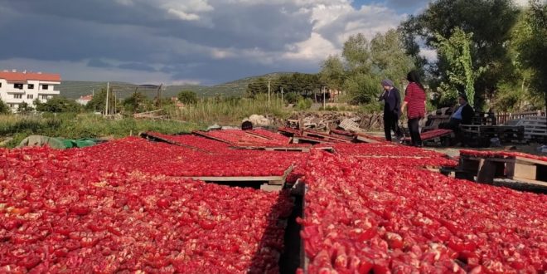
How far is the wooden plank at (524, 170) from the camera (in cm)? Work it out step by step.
Edges: (513, 171), (536, 171)
Actual span ~ 37.2 cm
Apparent span = 536 - 513 = 23 px
Focal length ~ 420 px
Depth = focal length * actual span / apparent span = 420 * 37.2 / 23 = 679.3 cm
